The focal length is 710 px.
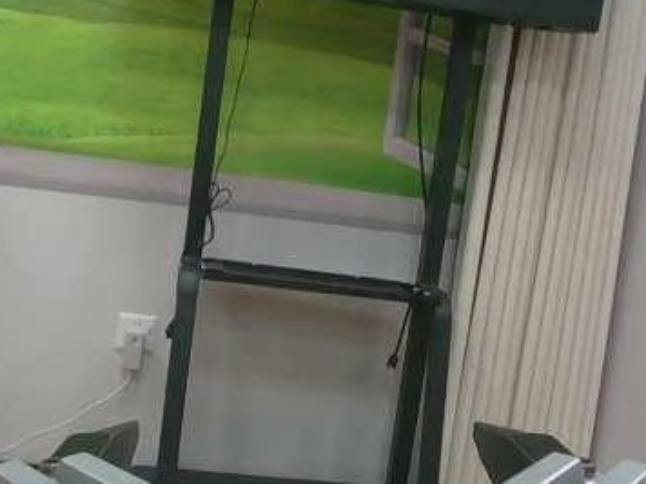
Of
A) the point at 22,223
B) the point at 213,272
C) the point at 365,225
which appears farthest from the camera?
the point at 365,225

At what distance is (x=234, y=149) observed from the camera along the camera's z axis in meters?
1.60

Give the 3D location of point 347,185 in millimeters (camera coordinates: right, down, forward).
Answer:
(55, -128, 1662)

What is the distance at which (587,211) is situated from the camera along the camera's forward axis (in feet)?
5.34

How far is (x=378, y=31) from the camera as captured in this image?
164.3cm

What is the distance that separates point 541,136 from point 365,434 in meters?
0.81

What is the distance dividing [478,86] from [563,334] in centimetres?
59.7

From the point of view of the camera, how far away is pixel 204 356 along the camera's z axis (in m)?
1.63

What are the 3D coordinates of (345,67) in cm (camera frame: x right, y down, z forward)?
(4.9, -39.4, 163.6)

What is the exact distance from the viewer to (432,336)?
1462 mm

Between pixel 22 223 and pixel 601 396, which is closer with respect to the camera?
pixel 22 223

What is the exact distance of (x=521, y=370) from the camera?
163.5 centimetres

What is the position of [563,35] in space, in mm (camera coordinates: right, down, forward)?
(517, -446, 1589)

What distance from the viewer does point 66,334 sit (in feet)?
5.10

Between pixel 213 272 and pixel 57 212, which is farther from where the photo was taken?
pixel 57 212

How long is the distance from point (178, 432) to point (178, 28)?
2.826ft

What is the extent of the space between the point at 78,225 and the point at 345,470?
864 mm

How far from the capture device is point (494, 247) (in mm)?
1603

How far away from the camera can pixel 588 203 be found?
1627 millimetres

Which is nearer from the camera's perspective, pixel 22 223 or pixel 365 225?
pixel 22 223

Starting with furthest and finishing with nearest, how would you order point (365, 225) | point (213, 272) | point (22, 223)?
1. point (365, 225)
2. point (22, 223)
3. point (213, 272)

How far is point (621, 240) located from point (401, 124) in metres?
0.58

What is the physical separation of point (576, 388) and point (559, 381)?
0.149 ft
